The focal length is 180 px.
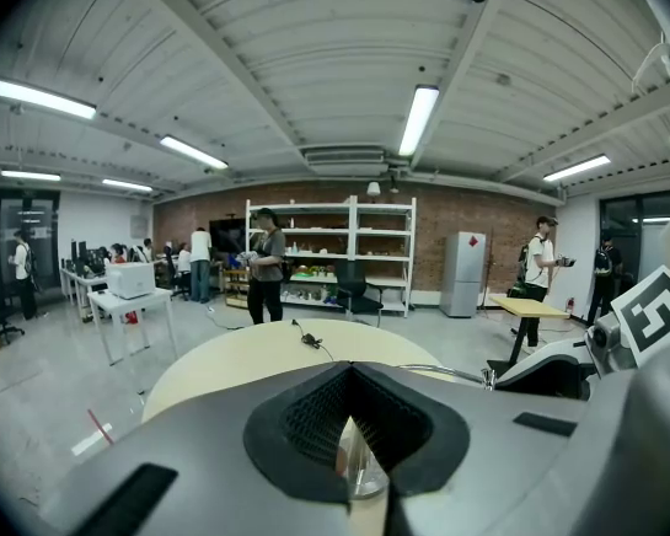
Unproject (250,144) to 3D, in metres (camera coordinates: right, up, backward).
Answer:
(-1.441, 2.068, -2.675)

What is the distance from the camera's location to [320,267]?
11.068 ft

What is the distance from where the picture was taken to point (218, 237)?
3.741 metres

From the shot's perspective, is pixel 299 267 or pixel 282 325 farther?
pixel 299 267

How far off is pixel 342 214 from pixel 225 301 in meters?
2.877

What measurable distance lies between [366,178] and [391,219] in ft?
3.044

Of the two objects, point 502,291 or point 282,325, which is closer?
point 282,325

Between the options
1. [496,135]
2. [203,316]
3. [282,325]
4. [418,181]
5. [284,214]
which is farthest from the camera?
[284,214]

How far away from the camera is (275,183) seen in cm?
372.5

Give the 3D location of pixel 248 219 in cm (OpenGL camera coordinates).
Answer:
(-159.2, 89.8, -324.7)

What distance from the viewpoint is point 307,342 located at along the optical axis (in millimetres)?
753

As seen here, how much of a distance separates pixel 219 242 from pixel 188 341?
2.439m

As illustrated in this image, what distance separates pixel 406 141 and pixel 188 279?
454.6 centimetres

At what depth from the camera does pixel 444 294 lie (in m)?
3.174

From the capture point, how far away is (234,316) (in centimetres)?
277.5

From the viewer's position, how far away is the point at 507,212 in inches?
115.48

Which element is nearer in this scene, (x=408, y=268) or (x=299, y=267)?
(x=408, y=268)

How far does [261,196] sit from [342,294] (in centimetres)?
291.9

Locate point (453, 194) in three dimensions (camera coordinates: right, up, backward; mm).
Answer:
(2309, 1469, -3141)

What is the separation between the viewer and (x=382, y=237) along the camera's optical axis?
11.150 ft

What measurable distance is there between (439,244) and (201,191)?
18.376 feet

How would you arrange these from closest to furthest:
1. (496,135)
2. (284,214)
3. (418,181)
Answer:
1. (496,135)
2. (418,181)
3. (284,214)

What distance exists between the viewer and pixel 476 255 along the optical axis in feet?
8.724
